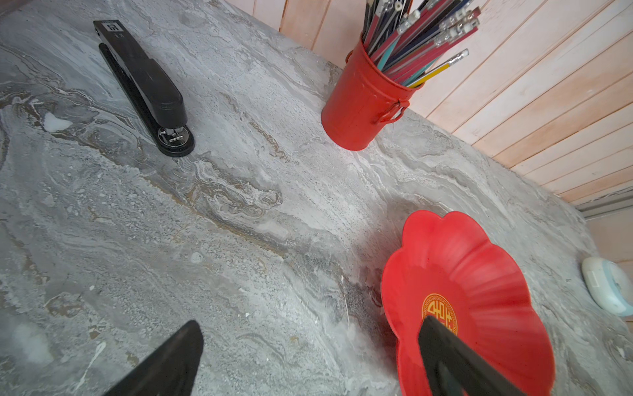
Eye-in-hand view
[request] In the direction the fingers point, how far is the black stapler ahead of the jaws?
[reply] 159 millimetres
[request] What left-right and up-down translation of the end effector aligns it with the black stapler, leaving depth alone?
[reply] Left by 137 millimetres and up by 82 millimetres
